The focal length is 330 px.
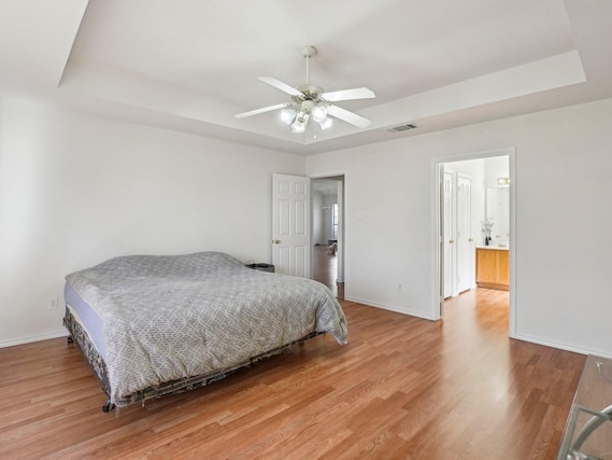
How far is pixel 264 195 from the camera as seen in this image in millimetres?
5137

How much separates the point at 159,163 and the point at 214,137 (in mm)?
814

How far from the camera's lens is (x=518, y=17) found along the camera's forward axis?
2.25 metres

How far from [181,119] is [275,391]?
9.78 ft

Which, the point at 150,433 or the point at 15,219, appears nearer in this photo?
the point at 150,433

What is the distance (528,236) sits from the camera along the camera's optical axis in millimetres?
3454

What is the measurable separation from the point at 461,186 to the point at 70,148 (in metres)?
5.55

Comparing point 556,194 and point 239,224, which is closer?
point 556,194

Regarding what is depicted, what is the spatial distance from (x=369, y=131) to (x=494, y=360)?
2.86 m

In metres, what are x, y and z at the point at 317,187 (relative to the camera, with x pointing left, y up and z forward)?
(-0.45, 1.63, 12.69)

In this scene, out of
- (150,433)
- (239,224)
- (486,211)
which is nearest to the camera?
(150,433)

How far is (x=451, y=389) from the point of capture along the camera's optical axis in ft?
8.01

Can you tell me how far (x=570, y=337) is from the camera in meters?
3.23

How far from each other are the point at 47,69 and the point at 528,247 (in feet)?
15.4

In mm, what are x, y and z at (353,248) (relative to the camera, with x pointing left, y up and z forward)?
(-737, -285, 5117)

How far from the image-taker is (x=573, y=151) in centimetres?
318

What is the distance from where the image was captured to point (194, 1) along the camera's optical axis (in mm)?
2117

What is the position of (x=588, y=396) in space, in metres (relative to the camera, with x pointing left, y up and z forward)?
(-1.42, -0.84, 1.66)

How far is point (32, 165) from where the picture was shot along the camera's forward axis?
3261 millimetres

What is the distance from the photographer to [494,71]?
307 centimetres

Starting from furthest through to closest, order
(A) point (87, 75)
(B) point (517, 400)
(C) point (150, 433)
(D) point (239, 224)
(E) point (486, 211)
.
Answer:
1. (E) point (486, 211)
2. (D) point (239, 224)
3. (A) point (87, 75)
4. (B) point (517, 400)
5. (C) point (150, 433)

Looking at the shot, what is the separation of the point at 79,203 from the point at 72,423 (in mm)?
2345

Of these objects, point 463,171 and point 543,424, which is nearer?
point 543,424
